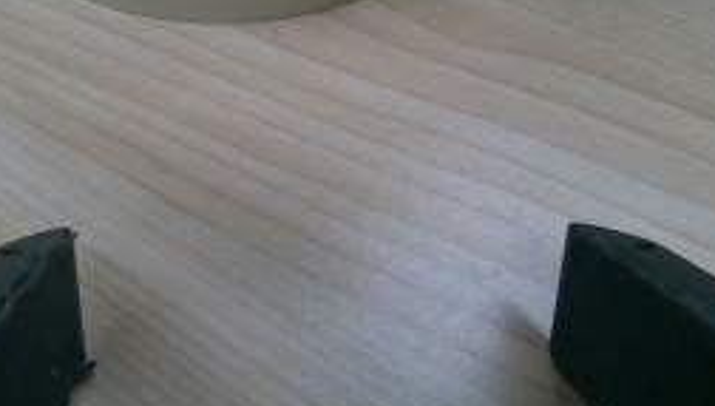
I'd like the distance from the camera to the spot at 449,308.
0.110 metres
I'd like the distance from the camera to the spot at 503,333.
0.109 metres
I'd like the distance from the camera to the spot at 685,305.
0.072 metres
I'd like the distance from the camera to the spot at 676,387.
0.073 metres
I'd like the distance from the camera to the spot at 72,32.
0.131 metres
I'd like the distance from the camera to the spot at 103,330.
0.099 metres
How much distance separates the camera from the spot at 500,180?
0.125 metres
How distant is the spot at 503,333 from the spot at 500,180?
0.031 metres
